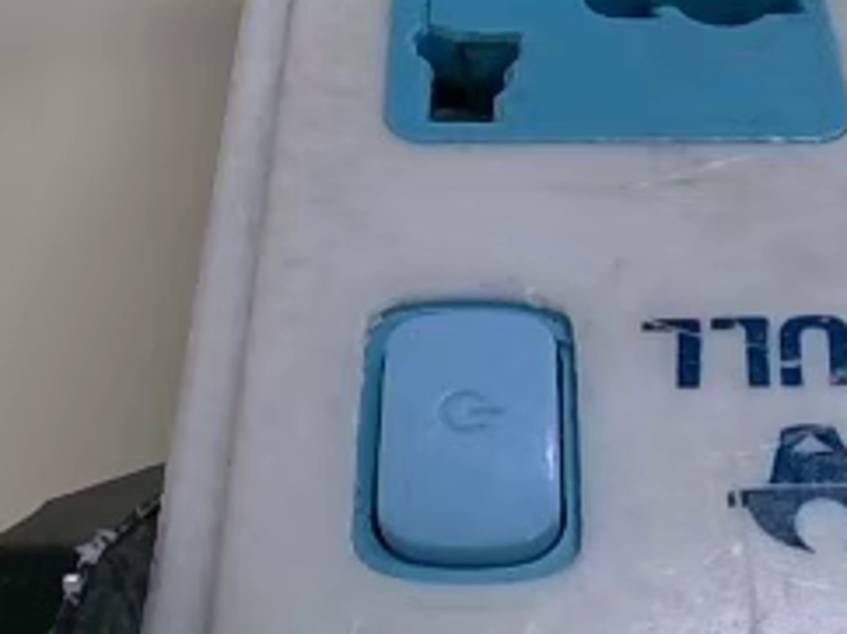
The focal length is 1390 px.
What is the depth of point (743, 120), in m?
0.095
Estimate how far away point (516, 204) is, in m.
0.091
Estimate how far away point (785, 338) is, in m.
0.084
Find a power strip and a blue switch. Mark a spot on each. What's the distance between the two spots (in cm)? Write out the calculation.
Power strip: at (645, 544), depth: about 7.7 cm
Blue switch: at (467, 411), depth: about 8.2 cm
Difference in the image plane: about 1.2 cm
Depth difference = 8.2 - 7.7 = 0.5 cm
Straight-line distance = sqrt(difference in the image plane^2 + depth difference^2) = sqrt(1.2^2 + 0.5^2) = 1.3 cm
